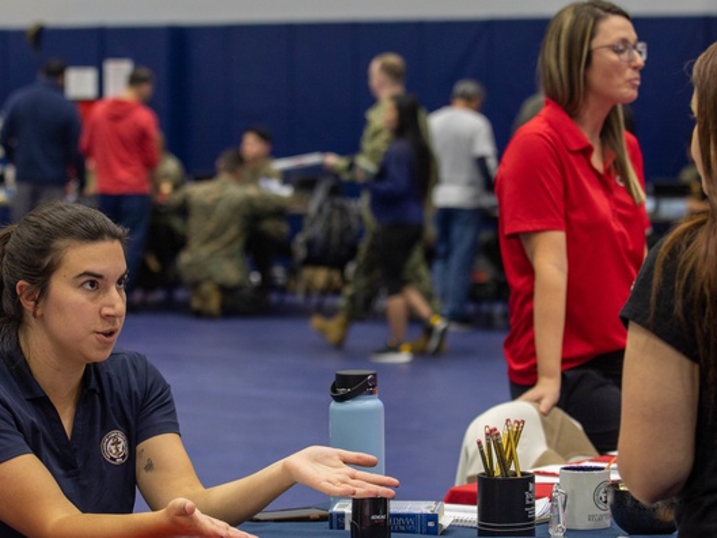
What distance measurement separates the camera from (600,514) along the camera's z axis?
294 cm

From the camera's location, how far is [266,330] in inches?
460

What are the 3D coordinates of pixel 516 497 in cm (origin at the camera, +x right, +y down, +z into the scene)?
(27, 39, 286)

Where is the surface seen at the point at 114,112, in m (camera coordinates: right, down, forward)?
(-1.81, -1.16, 12.48)

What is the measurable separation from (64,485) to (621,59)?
5.59ft

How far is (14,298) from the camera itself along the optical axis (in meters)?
2.87

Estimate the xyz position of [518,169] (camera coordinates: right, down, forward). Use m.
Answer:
(0.36, -0.23, 3.86)

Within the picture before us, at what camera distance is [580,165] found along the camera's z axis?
389 centimetres

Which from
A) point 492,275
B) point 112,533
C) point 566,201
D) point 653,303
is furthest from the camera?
point 492,275

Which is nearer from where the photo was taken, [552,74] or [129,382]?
[129,382]

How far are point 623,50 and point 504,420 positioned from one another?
937 mm

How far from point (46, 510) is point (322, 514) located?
0.66 metres

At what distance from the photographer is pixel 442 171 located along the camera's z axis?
37.5 ft

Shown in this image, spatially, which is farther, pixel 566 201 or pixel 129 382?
pixel 566 201

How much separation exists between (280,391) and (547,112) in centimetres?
490

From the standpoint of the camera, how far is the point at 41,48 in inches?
626

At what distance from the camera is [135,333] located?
453 inches

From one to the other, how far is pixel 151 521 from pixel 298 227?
469 inches

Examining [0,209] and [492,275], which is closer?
[492,275]

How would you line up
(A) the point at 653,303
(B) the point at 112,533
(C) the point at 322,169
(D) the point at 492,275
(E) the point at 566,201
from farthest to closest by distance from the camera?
(C) the point at 322,169
(D) the point at 492,275
(E) the point at 566,201
(B) the point at 112,533
(A) the point at 653,303

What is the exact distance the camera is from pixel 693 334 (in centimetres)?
189

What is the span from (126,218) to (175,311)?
38.1 inches

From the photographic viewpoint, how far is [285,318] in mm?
12572
